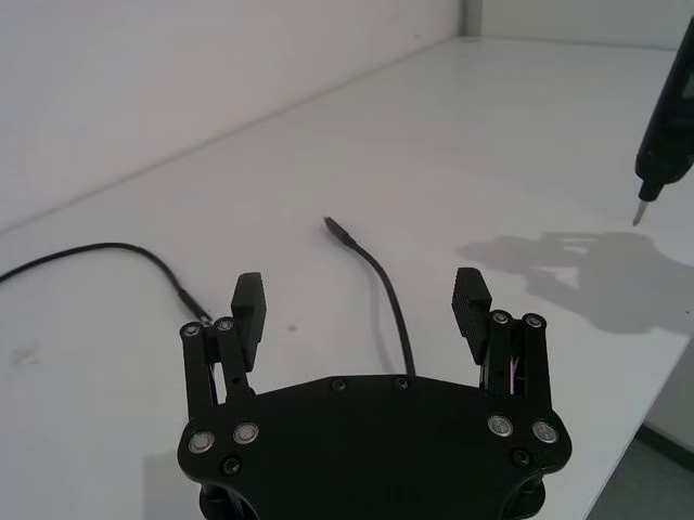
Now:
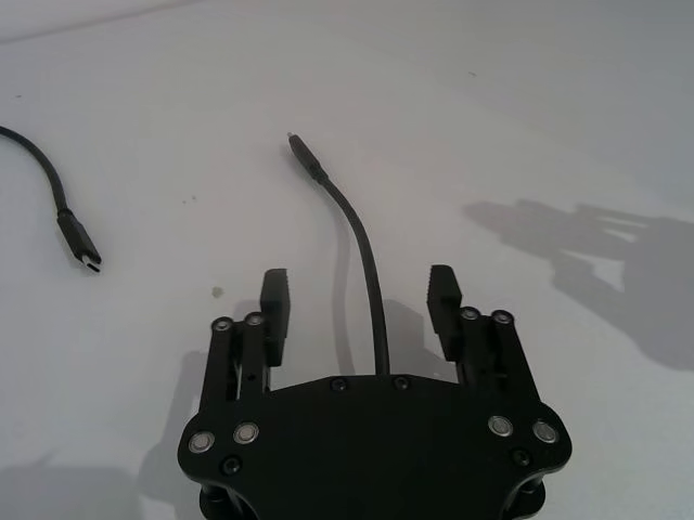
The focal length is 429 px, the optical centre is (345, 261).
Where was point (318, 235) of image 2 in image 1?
[356, 283]
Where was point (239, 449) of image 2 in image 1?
on the gripper
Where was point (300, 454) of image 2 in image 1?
on the gripper
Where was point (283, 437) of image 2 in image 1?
on the gripper
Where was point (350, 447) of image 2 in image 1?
on the gripper
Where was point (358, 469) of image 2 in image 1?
on the gripper
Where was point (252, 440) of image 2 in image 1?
on the gripper
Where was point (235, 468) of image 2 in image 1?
on the gripper
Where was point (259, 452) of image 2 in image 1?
on the gripper
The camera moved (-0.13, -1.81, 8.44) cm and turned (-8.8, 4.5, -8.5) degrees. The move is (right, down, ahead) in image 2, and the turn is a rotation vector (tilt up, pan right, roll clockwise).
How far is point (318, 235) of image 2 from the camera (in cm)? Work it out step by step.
In image 1: (356, 283)
Lens distortion: small
Corrected for the turn = (356, 283) rotated by (8.8, -4.5, 8.5) degrees = (324, 216)
Shift in y = 216 − 235 = -19 px
Pixels from centre = 216 − 261 = -45 px
Depth = (focal length × move down − pixels from centre × move ahead) / shift = (429 × (-1.81) − (-45) × 8.44) / (-19) = (-776.49 − (-379.8)) / (-19) = -396.69 / (-19) = 20.9 cm
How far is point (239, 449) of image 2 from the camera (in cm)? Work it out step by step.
In image 1: it moves with the camera, so can't triangulate
Depth ≈ 9.8 cm
